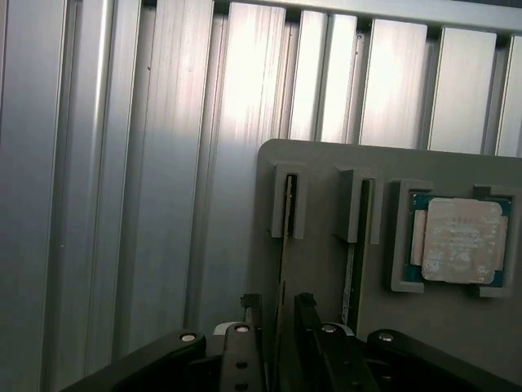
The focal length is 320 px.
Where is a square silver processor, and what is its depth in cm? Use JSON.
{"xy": [461, 249], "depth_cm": 16.3}
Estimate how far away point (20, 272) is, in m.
0.178
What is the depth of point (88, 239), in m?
0.179
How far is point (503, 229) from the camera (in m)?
0.165
